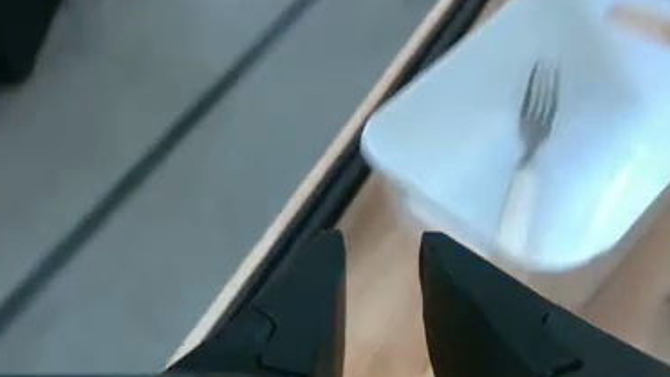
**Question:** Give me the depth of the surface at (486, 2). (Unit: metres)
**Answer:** 0.49 m

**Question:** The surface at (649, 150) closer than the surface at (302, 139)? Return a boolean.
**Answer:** true

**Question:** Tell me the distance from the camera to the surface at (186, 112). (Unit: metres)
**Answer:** 1.80 m

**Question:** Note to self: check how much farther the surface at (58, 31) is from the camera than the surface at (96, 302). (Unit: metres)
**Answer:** 0.82 m

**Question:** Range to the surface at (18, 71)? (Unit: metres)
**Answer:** 2.04 m

